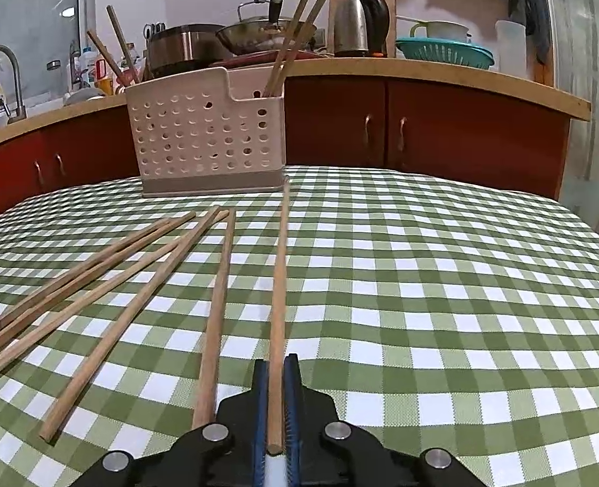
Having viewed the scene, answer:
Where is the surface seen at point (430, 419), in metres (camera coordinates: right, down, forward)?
(0.052, 0.064, 0.102)

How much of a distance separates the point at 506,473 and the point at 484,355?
6.3cm

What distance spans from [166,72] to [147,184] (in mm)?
830

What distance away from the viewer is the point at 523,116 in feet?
1.50

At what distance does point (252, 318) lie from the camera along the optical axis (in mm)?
161

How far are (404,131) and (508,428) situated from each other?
1.959 ft

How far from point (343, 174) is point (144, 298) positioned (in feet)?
1.02

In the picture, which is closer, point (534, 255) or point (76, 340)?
point (76, 340)

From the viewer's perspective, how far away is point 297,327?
0.504 ft

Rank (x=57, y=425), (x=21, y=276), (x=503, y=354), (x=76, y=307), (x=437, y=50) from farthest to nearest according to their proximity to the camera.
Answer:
(x=437, y=50), (x=21, y=276), (x=76, y=307), (x=503, y=354), (x=57, y=425)

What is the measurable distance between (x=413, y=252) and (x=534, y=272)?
0.10 metres

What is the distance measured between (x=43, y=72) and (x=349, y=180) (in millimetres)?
1561

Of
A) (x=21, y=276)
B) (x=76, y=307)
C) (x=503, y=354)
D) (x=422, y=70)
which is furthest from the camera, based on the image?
(x=422, y=70)

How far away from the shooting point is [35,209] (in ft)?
1.38

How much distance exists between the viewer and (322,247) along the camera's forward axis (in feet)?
0.77

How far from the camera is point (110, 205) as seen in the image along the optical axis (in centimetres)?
36.2

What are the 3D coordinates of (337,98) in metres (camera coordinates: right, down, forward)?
(0.084, -0.310, 0.632)

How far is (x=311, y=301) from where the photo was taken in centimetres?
17.4

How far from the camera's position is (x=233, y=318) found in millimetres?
161

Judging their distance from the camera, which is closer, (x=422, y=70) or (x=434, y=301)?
(x=434, y=301)

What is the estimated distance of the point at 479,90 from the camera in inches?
19.01

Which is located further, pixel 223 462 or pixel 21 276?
pixel 21 276

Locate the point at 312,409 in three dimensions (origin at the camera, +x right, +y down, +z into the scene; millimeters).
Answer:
(4, 47, 82)
